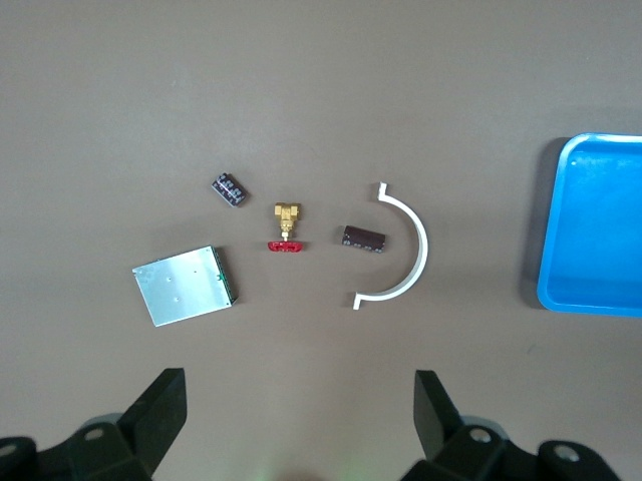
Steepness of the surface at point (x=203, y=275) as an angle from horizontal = 1 deg
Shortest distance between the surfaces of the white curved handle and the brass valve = 112mm
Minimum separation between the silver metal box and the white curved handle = 184mm
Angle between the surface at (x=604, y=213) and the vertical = 90 deg
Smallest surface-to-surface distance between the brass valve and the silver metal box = 102mm
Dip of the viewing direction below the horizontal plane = 80 deg
